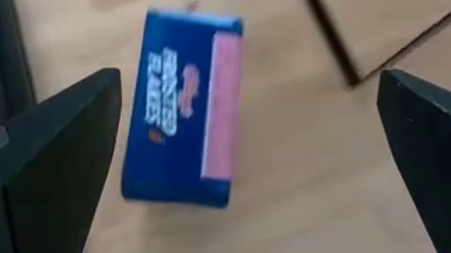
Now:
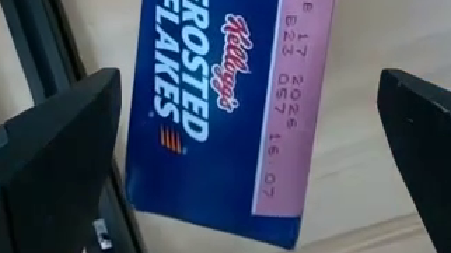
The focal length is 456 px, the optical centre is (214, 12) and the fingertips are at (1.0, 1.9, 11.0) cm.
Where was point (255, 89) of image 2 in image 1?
[201, 103]
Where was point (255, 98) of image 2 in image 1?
[202, 108]
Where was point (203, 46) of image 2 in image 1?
[174, 82]
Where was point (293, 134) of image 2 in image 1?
[224, 128]
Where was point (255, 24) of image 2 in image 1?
[201, 75]
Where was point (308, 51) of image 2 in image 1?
[229, 84]
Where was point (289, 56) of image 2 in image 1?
[219, 87]
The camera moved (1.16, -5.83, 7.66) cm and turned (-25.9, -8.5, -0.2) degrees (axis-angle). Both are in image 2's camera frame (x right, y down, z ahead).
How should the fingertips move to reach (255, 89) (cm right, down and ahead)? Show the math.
In image 1: (201, 103)
Lens distortion: small
With the camera's turn undone = (201, 103) rotated by (25.9, 8.5, 0.2) degrees = (270, -107)
Parallax in y = -107 - 89 = -196 px
Pixels from centre = -107 - 12 = -119 px
Depth = (focal length · move down - pixels from centre · move ahead) / parallax = (456 · (-5.83) - (-119) · 7.66) / (-196) = (-2658.48 - (-911.54)) / (-196) = -1746.94 / (-196) = 8.9 cm
Right of the camera = (x - centre x) · depth / focal length = (255 - 214) · 8.9 / 456 = 0.8 cm
Down from the camera = (y - centre y) · depth / focal length = (89 - 12) · 8.9 / 456 = 1.5 cm
From the fingertips = (right, down, depth) - fingertips = (0.8, 1.5, 8.9) - (1.0, 1.9, 11.0) = (-0.2, -0.4, -2.1) cm
Would closing now pinch that exact spot? maybe
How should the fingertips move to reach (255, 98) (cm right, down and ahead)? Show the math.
In image 1: (202, 108)
Lens distortion: small
With the camera's turn undone = (202, 108) rotated by (25.9, 8.5, 0.2) degrees = (271, -102)
Parallax in y = -102 - 98 = -200 px
Pixels from centre = -102 - 12 = -114 px
Depth = (focal length · move down - pixels from centre · move ahead) / parallax = (456 · (-5.83) - (-114) · 7.66) / (-200) = (-2658.48 - (-873.24)) / (-200) = -1785.24 / (-200) = 8.9 cm
Right of the camera = (x - centre x) · depth / focal length = (255 - 214) · 8.9 / 456 = 0.8 cm
Down from the camera = (y - centre y) · depth / focal length = (98 - 12) · 8.9 / 456 = 1.7 cm
From the fingertips = (right, down, depth) - fingertips = (0.8, 1.7, 8.9) - (1.0, 1.9, 11.0) = (-0.2, -0.2, -2.1) cm
Would closing now pinch that exact spot? yes
